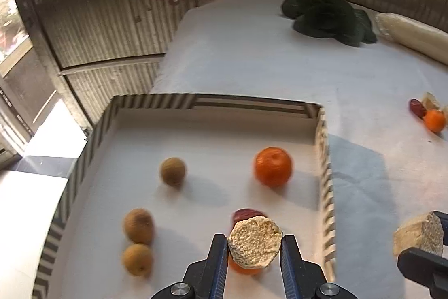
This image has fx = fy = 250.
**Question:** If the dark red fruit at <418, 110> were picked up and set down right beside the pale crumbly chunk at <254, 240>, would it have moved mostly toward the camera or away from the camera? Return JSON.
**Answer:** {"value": "toward the camera"}

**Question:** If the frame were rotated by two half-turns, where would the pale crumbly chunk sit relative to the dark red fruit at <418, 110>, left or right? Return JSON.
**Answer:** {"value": "left"}

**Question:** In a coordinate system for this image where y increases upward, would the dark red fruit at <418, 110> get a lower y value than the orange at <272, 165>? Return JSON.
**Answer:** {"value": "no"}

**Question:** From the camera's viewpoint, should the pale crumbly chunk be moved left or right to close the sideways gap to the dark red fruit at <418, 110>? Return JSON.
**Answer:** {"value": "right"}

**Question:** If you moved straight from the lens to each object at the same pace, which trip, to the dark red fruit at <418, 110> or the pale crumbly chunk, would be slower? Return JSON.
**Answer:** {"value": "the dark red fruit"}

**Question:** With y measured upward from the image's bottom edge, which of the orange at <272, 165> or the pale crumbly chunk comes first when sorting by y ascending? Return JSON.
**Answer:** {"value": "the pale crumbly chunk"}

